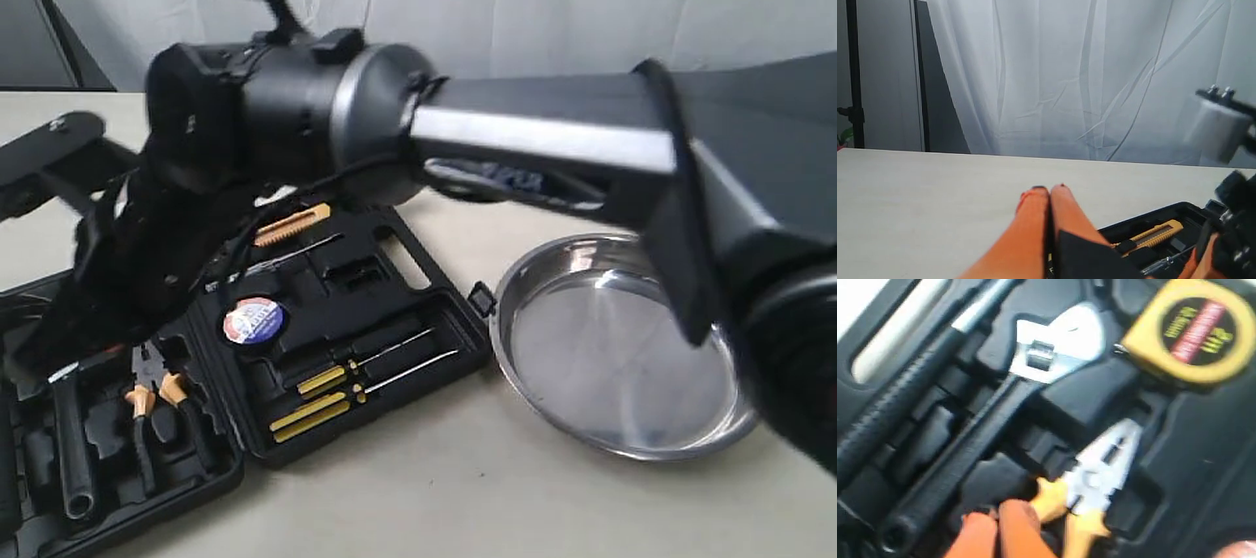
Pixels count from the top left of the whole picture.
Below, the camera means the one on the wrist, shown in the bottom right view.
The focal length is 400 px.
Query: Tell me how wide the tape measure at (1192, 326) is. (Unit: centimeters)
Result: 6.0 centimeters
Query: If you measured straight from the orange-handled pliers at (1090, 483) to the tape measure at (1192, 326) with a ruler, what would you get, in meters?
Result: 0.103 meters
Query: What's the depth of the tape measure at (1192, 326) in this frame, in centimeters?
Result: 22.1 centimeters
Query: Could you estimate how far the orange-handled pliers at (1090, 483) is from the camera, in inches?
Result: 8.6 inches
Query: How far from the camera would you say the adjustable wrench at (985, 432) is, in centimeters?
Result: 22.8 centimeters
